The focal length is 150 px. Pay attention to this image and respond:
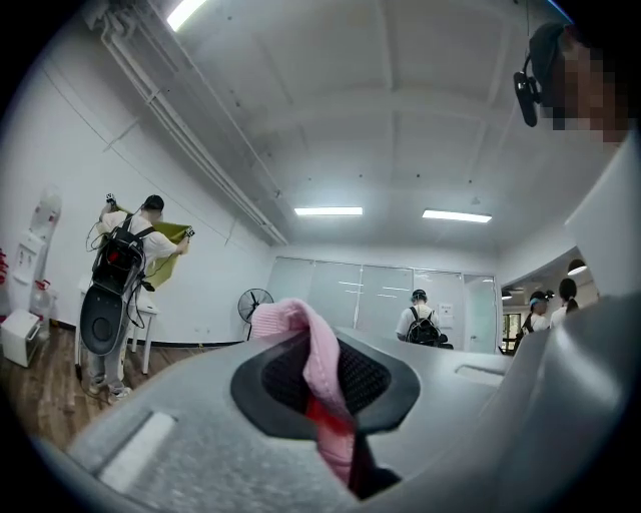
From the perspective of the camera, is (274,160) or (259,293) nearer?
(274,160)

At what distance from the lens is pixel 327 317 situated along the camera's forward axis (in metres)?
3.062

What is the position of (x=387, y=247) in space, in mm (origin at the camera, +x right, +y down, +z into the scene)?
(1551, -135, 3383)

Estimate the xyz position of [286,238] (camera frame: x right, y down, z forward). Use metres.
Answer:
(-0.982, -0.425, 4.271)

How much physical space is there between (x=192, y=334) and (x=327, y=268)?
3101 millimetres

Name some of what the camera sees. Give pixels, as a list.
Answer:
- pink cloth [318, 354]

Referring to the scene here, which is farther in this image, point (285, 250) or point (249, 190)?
point (285, 250)

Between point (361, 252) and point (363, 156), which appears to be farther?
point (361, 252)

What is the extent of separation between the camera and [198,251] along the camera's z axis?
2.262 meters

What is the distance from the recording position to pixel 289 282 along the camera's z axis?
364.9cm

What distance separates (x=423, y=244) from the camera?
3156mm

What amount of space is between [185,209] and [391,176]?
12.459ft

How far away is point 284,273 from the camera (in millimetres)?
3806

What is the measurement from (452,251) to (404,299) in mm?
1663

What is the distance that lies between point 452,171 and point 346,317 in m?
3.577

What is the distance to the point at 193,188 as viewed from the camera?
6.675 ft

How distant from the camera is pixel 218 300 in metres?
2.657

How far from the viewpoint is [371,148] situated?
227.9 centimetres
